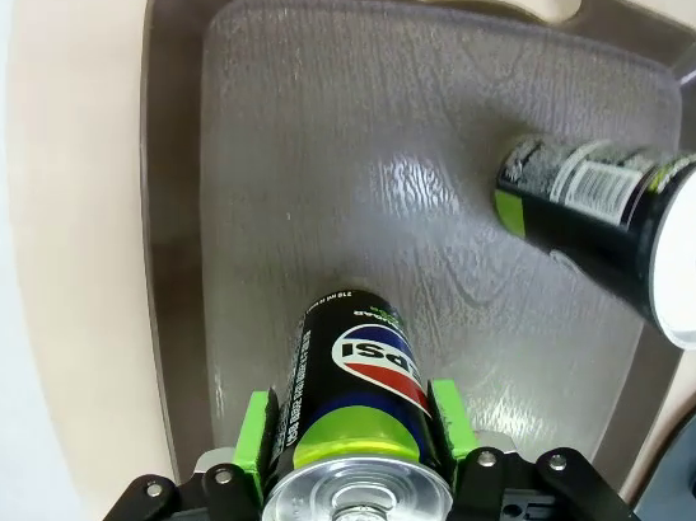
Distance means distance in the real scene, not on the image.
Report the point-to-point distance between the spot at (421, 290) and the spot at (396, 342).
About 0.070 m, straight-line.

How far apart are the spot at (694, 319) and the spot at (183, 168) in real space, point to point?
Roughly 0.194 m in a straight line.

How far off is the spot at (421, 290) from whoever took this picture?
That's 0.219 m.

